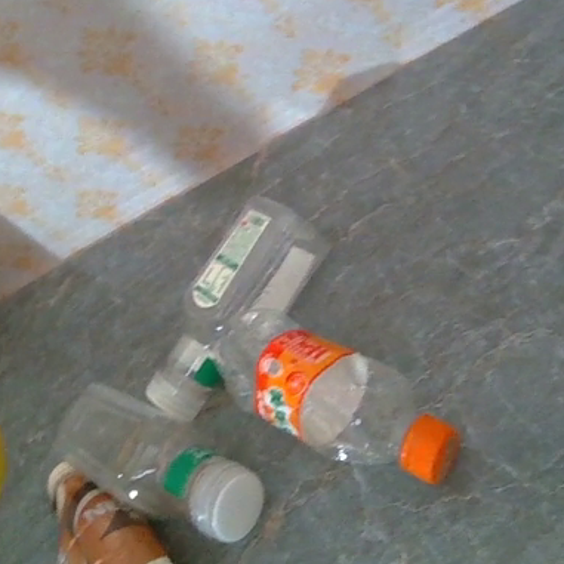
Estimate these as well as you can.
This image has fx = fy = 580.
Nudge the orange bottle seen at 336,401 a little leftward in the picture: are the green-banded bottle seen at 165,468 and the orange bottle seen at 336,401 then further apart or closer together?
Closer together
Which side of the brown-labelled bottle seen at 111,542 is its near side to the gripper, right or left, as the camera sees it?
Right
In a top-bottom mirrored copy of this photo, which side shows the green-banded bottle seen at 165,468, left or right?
Left
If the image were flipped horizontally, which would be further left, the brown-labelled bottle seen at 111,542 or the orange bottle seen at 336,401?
The orange bottle
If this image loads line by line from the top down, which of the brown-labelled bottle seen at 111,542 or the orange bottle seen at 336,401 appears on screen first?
The orange bottle
